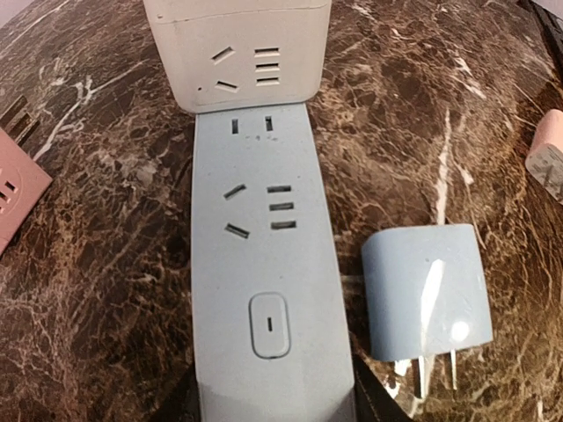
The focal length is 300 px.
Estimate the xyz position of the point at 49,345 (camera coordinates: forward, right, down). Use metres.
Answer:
(0.100, -0.100, 0.059)

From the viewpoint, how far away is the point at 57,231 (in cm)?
12.3

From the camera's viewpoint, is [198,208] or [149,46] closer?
[198,208]

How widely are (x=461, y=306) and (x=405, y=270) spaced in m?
0.023

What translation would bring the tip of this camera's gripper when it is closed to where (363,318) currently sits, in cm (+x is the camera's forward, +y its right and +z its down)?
(1.2, 3.1, -1.4)

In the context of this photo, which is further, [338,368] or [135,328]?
[135,328]

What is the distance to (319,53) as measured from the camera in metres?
0.093

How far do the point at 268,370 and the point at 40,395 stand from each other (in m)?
0.112

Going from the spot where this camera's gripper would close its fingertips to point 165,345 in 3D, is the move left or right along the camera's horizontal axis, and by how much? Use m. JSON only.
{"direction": "left", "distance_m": 0.044}

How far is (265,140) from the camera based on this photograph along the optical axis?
10.5 cm

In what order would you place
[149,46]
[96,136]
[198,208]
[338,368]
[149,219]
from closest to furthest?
[338,368], [198,208], [149,219], [96,136], [149,46]

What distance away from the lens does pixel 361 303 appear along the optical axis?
4.22 inches

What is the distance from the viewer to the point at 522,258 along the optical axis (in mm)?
110

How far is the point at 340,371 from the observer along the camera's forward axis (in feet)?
0.241

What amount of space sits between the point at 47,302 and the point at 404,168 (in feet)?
0.587

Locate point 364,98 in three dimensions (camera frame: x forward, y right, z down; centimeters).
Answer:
(15.2, 4.9, -6.2)

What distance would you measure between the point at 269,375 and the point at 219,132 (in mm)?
83

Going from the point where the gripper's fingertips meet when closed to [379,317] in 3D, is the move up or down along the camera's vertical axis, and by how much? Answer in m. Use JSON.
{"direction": "up", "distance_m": 0.022}

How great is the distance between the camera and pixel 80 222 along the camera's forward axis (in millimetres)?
124

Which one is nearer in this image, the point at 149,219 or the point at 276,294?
the point at 276,294

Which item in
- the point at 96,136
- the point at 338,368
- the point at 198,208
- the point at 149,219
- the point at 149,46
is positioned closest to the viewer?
the point at 338,368

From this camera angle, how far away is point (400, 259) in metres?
0.088

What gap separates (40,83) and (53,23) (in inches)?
5.39

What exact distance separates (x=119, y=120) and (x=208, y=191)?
97mm

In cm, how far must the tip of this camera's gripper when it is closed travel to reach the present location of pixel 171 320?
4.6

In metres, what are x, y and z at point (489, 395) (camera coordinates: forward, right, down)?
(0.086, 0.089, 0.076)

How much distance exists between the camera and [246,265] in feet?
0.284
